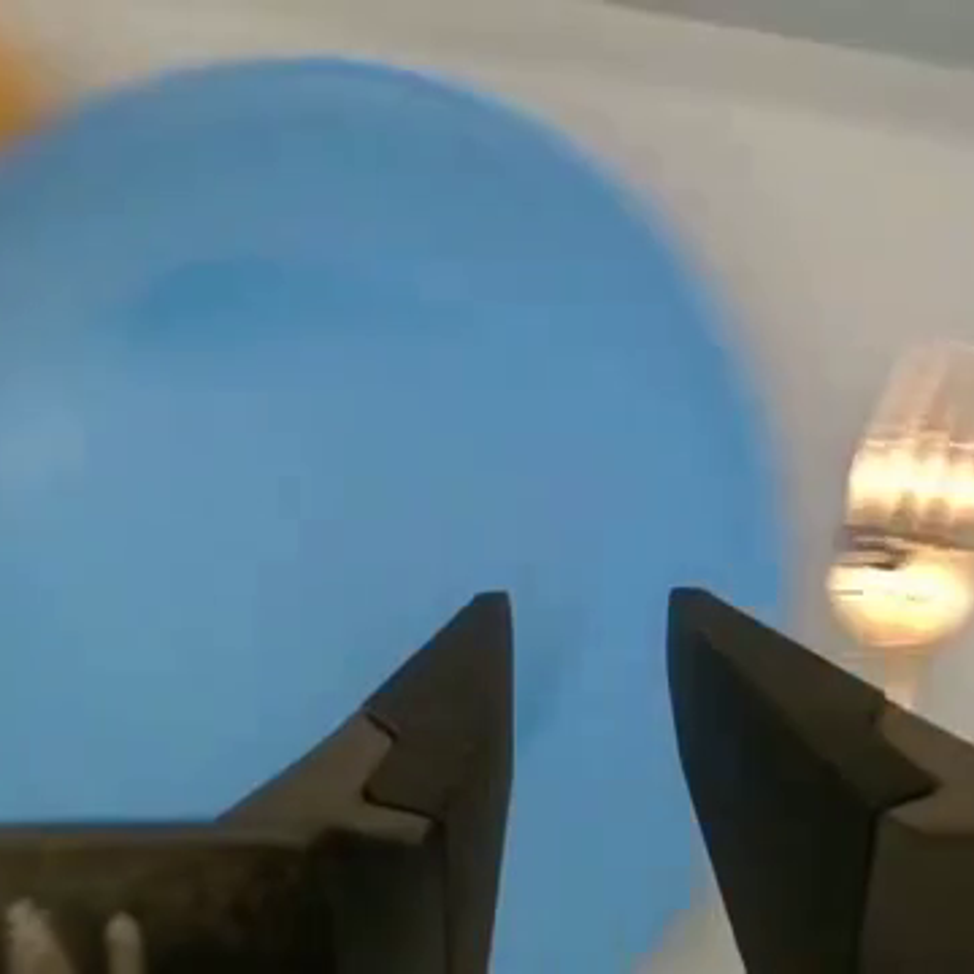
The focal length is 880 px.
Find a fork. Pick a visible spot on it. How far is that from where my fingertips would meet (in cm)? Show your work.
Where the fingertips would meet: pixel (598, 631), depth ~ 10.9 cm
Fork: pixel (929, 474), depth ~ 18.6 cm
Forward = object depth - fingertip depth = 18.6 - 10.9 = 7.7 cm
Right of the fingertips ~ 7.8 cm
Down from the fingertips ~ -2.0 cm
Distance = sqrt(forward**2 + right**2 + down**2) = sqrt(7.7**2 + 7.8**2 + (-2.0)**2) = 11.1 cm
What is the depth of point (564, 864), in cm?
17.8
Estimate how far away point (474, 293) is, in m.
0.206
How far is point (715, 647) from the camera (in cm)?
8.8
